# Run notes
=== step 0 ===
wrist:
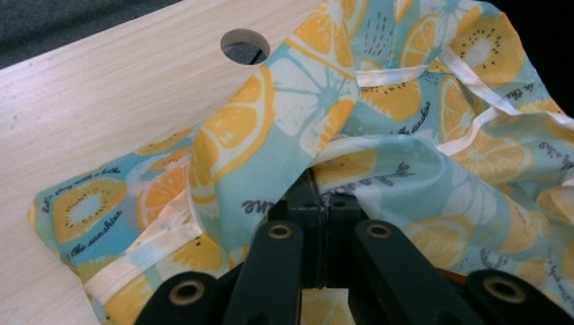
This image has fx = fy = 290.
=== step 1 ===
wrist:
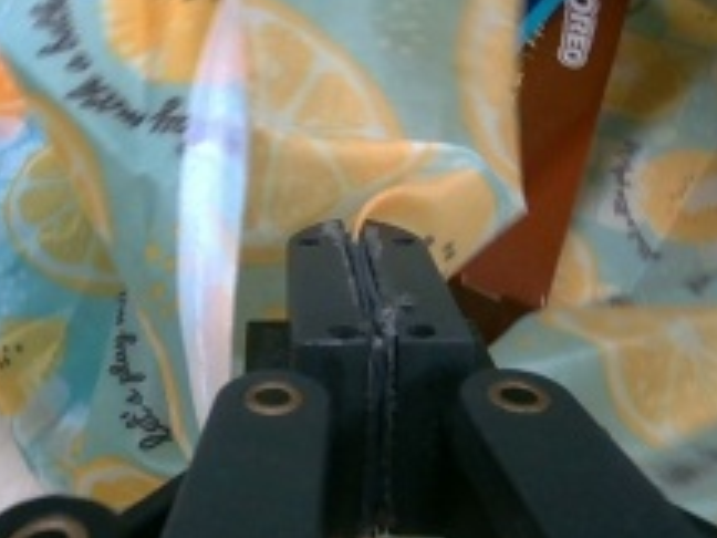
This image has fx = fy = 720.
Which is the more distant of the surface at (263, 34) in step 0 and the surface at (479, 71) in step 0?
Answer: Probably the surface at (263, 34) in step 0.
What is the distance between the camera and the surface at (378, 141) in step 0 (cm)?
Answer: It's roughly 10.8 centimeters from the lens.
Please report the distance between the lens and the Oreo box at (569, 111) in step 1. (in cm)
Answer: Looks like 20.9 centimeters.
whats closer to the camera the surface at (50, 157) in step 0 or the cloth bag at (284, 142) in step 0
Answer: Closer: the cloth bag at (284, 142) in step 0
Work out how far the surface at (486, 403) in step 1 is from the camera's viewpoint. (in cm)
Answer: Its depth is about 7.1 centimeters.
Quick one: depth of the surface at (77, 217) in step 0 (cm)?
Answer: 16.7 centimeters.
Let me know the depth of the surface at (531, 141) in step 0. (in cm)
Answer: Looks like 17.7 centimeters.
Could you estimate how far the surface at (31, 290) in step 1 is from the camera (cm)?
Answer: 17.9 centimeters or so.
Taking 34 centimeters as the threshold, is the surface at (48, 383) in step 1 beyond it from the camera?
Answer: No
